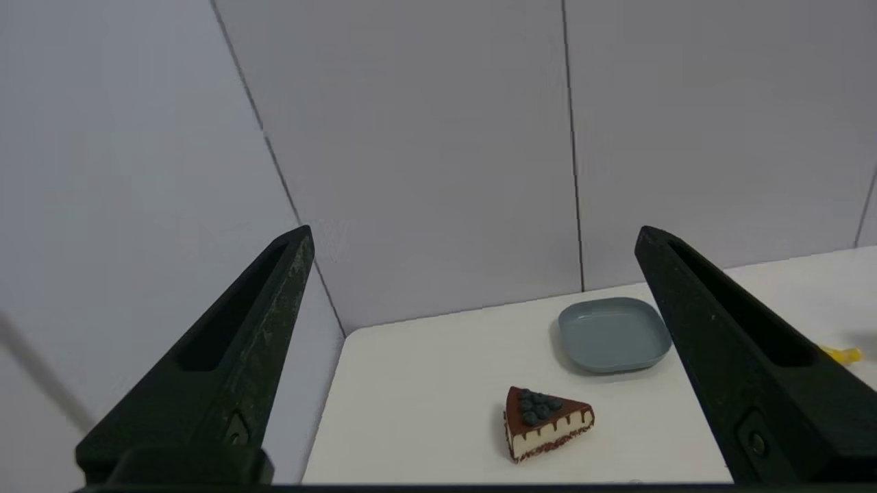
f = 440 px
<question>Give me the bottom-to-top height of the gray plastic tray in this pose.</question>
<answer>Around 16 millimetres.</answer>
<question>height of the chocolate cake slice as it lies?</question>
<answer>Around 52 millimetres.</answer>
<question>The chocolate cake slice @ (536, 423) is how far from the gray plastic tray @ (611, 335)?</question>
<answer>Around 205 millimetres.</answer>
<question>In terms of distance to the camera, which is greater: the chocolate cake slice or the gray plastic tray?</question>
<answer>The gray plastic tray.</answer>
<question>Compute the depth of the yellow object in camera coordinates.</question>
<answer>Around 474 millimetres.</answer>
